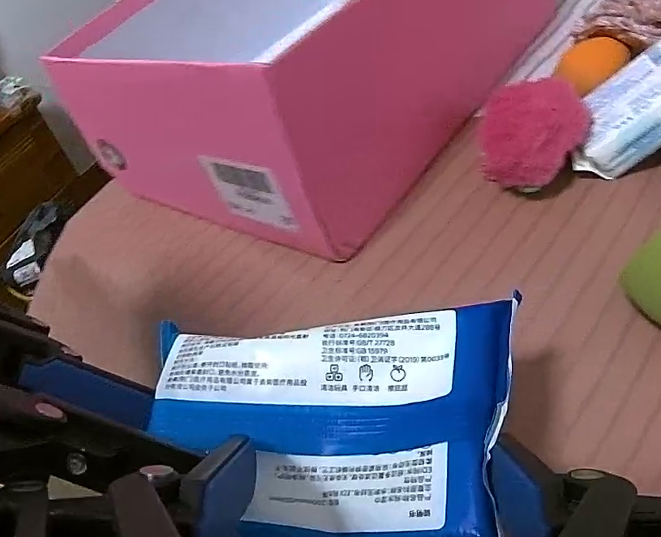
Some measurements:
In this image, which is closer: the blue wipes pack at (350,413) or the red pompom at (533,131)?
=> blue wipes pack
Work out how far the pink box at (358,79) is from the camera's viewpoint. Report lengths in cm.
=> 24.7
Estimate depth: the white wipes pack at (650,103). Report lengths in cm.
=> 24.7
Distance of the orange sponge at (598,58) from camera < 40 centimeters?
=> yes
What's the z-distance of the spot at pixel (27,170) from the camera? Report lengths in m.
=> 1.172
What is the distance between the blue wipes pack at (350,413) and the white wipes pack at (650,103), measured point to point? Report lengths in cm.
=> 20.4
